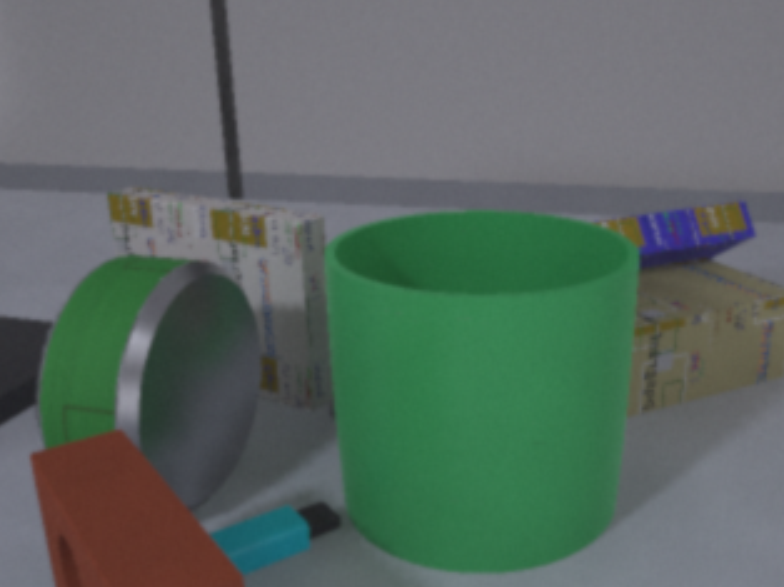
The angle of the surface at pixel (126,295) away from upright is 64 degrees.
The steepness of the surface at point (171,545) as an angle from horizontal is 0 degrees.
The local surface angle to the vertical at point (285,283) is 0 degrees.
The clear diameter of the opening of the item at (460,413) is 9.3 cm.
